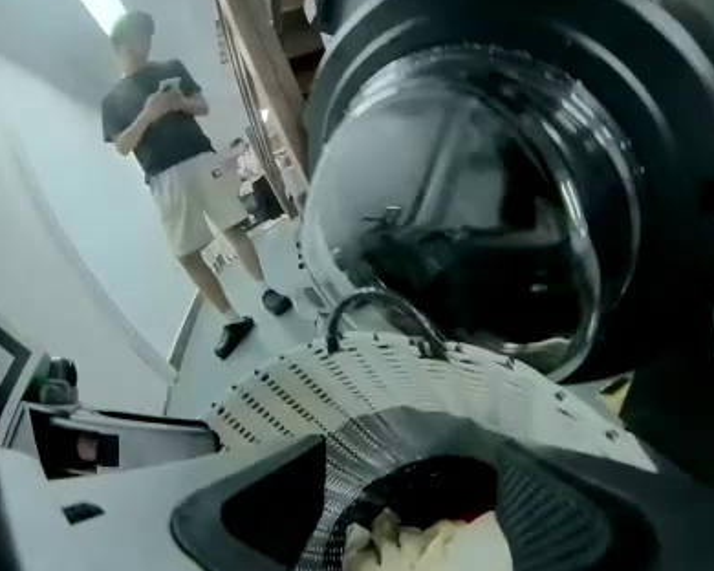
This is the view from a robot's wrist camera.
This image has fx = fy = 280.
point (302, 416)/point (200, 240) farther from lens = point (200, 240)
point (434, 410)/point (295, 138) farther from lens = point (295, 138)
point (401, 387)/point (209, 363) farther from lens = point (209, 363)
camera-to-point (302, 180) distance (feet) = 5.3
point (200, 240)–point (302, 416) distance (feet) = 3.9
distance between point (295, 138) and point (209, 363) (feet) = 4.2
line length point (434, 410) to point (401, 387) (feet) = 0.2
